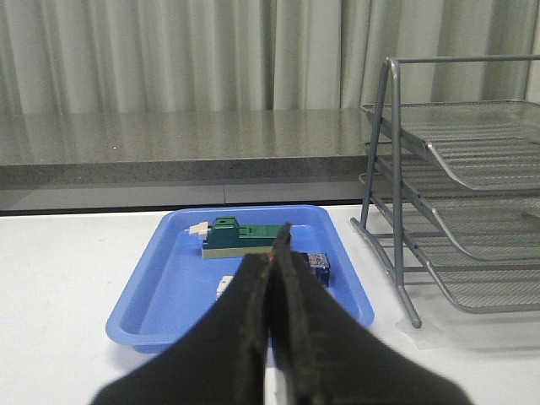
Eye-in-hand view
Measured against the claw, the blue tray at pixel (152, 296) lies left.
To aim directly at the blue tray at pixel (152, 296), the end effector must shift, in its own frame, down.
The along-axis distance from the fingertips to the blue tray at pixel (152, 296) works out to 0.30 meters.
